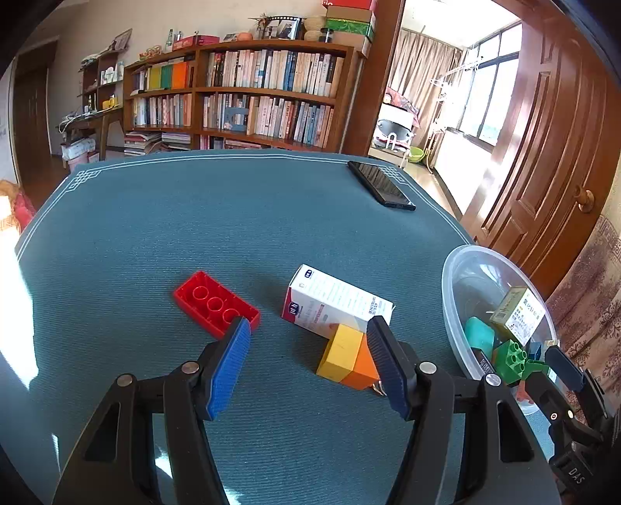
Need depth of pixel (400, 322) from the camera. In inches, please. Answer in a sentence.
Pixel (400, 322) sits about 8.2 in away.
Work out how far pixel (149, 187) is from the camera's viewpoint. In inches, please. Tell me briefly.
11.6 in, roughly.
Is pixel (263, 145) nearer the camera than pixel (376, 387), or is it the reverse? Answer in a sentence.
Pixel (376, 387) sits closer.
Distance, pixel (400, 322) to pixel (376, 387) in inches? Tell me briefly.
About 2.8 in apart.
Kindly provide the distance between pixel (263, 145) and pixel (323, 389). In inches, please. Tell me briefly.
Best guess: 45.9 in.
Need to know how much deeper pixel (108, 243) is than pixel (323, 389). In inches, please. Answer in a sentence.
It's 2.0 in deeper.
How far is pixel (277, 446) from me, looking through this camera in inches? Tell me briefly.
4.7 in from the camera.
How far do you reckon pixel (277, 446) is from pixel (108, 243) in inches? Tell me briefly.
Just about 10.4 in.
